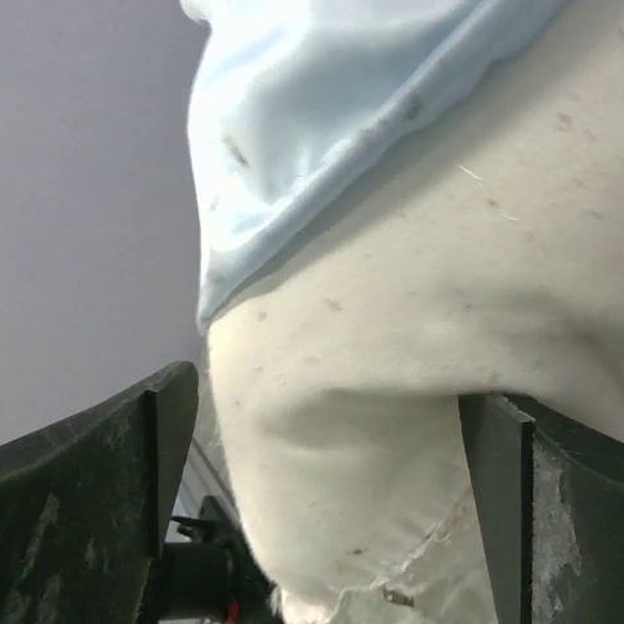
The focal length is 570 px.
### Report fingertip-to-blue cloth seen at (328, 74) range.
2.9 inches

